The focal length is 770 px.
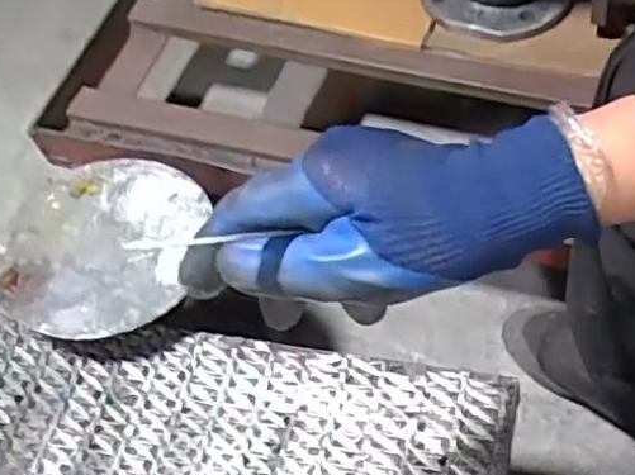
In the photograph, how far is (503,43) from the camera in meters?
0.88

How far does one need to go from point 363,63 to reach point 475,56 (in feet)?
0.41

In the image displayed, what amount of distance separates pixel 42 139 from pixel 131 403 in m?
0.38

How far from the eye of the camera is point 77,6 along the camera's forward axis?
49.78 inches

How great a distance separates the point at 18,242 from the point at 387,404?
31.8 centimetres

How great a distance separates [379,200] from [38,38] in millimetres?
1027

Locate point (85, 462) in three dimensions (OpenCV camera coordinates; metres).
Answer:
(-0.167, 0.168, 0.593)

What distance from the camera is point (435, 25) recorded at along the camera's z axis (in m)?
0.89

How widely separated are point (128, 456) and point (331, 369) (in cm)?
16.1

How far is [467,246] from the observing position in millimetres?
298

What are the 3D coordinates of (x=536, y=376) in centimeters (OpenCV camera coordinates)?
(22.6, 14.3, 76.1)

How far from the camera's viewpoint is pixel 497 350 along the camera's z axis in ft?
2.61

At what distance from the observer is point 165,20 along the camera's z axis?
0.98 meters

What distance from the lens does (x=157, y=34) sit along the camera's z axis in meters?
1.00

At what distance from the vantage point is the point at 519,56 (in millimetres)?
870

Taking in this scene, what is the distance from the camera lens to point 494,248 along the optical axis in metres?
0.30

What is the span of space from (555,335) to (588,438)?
4.41 inches

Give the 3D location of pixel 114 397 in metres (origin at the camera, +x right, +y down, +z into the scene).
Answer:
(-0.151, 0.125, 0.620)
